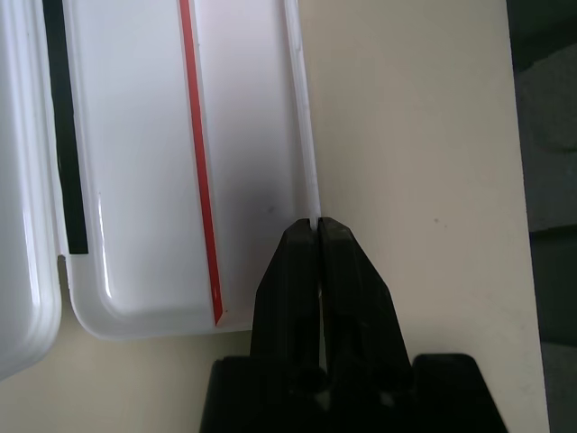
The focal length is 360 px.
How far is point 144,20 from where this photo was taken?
12.6 centimetres

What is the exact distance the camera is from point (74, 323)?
0.428ft

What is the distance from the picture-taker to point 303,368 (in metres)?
0.064

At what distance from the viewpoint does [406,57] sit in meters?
0.128

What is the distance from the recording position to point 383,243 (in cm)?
12.7

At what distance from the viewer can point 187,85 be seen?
125 mm

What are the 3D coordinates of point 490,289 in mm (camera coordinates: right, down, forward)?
(71, 26, 123)

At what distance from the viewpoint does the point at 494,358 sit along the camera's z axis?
12.3cm

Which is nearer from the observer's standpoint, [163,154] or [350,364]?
[350,364]

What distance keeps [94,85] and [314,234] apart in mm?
94

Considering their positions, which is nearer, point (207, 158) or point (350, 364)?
point (350, 364)

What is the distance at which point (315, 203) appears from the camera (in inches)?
4.87

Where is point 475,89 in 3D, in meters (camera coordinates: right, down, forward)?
(0.067, -0.045, 0.125)

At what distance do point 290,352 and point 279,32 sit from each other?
10.8 centimetres

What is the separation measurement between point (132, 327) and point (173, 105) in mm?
79

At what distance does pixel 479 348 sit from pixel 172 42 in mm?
152

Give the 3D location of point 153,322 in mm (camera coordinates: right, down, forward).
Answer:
(-46, 37, 123)

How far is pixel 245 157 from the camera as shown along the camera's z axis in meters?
0.124

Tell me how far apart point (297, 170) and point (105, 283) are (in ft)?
0.256

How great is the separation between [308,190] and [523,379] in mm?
99
